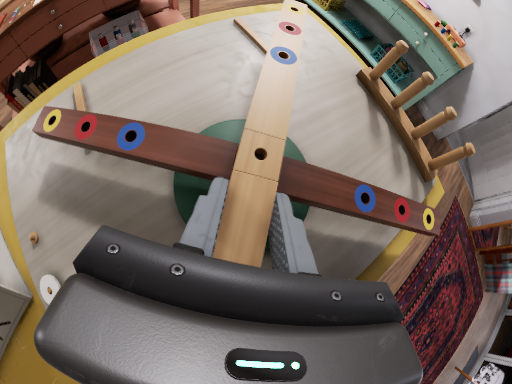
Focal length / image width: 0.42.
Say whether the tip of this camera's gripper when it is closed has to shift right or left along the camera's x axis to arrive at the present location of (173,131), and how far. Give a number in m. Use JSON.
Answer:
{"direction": "left", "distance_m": 0.064}

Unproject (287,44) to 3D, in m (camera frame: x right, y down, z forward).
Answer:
(0.032, -0.149, 0.182)

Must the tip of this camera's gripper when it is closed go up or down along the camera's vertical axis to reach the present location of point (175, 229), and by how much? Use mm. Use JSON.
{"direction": "down", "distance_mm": 34}

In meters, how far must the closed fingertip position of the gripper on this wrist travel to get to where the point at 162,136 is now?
0.089

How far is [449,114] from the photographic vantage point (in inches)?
7.92

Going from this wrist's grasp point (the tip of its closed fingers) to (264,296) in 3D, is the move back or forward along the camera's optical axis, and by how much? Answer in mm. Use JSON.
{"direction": "back", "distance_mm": 97}

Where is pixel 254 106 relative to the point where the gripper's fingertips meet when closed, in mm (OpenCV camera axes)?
(4, -70, 4)

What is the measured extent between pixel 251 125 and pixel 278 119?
2.2 centimetres

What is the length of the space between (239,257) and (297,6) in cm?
30.3

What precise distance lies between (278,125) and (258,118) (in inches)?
0.63

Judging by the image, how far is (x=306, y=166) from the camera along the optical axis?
7.19 inches

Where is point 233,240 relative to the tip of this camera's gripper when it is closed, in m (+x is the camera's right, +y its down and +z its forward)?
(-0.009, 0.027, -0.019)

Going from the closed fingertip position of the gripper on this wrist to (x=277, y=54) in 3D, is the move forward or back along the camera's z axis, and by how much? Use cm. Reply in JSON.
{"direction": "forward", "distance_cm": 2.3}

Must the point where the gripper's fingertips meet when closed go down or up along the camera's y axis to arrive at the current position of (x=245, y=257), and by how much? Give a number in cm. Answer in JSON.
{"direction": "down", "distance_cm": 3.7}

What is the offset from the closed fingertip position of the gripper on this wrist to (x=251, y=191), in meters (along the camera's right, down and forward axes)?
(0.002, -0.004, -0.010)

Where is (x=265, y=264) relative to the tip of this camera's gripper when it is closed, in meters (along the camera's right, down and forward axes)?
(0.015, 0.072, 0.065)

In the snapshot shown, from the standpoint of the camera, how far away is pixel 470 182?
5.349 feet

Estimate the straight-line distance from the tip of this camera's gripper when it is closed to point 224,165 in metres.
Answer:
0.036

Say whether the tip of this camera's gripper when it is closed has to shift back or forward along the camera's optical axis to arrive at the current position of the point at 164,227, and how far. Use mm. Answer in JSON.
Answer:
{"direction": "forward", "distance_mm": 53}

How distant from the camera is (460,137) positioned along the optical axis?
1758 mm
